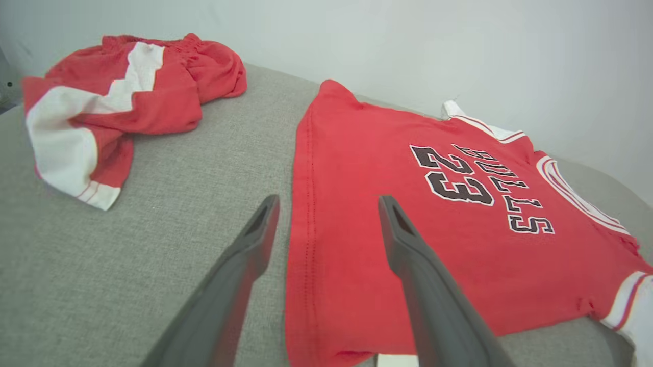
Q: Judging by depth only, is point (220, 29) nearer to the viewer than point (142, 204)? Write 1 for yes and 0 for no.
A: 0
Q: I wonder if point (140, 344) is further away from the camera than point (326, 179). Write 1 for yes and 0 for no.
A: 0
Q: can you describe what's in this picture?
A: Two dark gripper fingers reach over a grey surface holding a red Bulls number 23 top laid out flat and a crumpled red and white garment at the upper left.
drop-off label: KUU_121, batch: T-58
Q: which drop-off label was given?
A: The drop-off label is KUU_121.
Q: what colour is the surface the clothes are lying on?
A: Grey
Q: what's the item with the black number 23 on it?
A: It's a red Bulls jersey-style top with white trim.
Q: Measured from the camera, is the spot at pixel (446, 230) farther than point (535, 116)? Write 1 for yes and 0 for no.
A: 0
